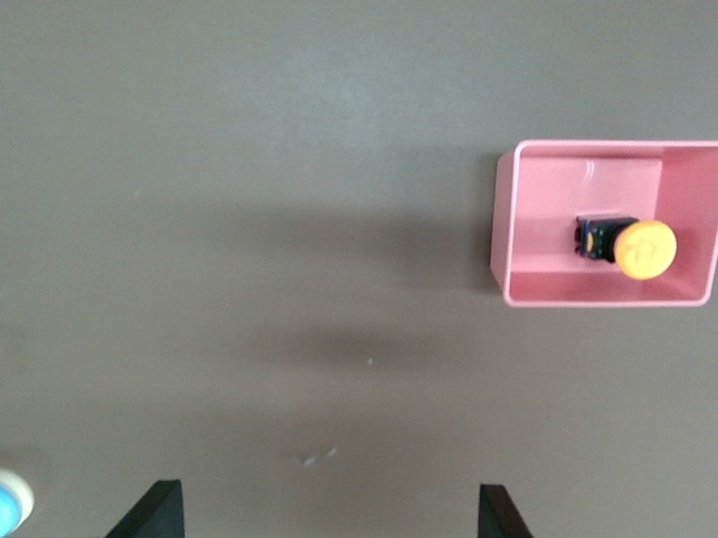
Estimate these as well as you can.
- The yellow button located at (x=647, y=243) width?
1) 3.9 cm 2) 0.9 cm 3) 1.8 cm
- 1)
